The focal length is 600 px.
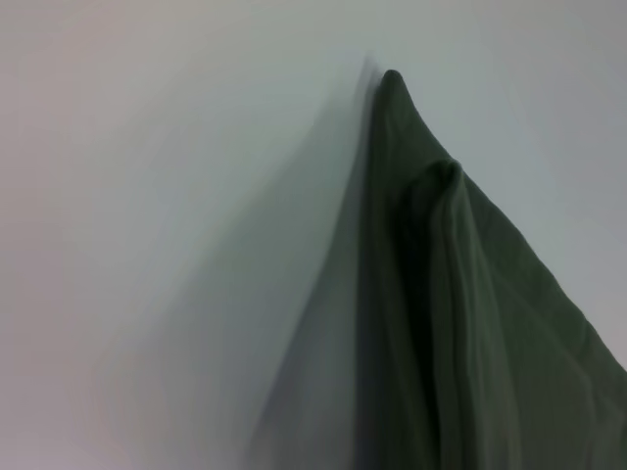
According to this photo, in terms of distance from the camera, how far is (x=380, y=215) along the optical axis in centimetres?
26.8

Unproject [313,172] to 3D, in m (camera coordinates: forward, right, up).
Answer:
(0.243, 0.003, 0.027)

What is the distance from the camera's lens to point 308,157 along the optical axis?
0.24m

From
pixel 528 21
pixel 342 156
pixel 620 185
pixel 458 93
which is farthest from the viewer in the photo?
pixel 620 185

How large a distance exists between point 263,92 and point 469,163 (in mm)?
155

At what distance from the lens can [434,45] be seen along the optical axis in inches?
12.59

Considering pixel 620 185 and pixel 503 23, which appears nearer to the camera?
pixel 503 23

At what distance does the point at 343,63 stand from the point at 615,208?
361mm

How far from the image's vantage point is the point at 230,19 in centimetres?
21.9

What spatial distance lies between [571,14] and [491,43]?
0.16 metres

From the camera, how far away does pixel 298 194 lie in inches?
9.25

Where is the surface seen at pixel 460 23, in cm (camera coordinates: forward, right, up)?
(34.5, 8.8, 12.3)

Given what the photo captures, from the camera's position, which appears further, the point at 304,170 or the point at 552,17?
the point at 552,17

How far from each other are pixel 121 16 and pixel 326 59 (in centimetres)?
9.3

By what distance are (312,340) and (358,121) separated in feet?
0.33

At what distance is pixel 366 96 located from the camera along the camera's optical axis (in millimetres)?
274

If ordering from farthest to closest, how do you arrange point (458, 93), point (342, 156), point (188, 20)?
point (458, 93)
point (342, 156)
point (188, 20)

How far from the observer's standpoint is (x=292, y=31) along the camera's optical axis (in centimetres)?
23.9

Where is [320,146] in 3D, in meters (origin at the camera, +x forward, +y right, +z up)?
(0.248, 0.006, 0.038)

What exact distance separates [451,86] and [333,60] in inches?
3.97

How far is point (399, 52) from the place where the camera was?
297 mm

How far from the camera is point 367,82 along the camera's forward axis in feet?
0.89

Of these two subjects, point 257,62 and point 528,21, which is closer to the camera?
point 257,62
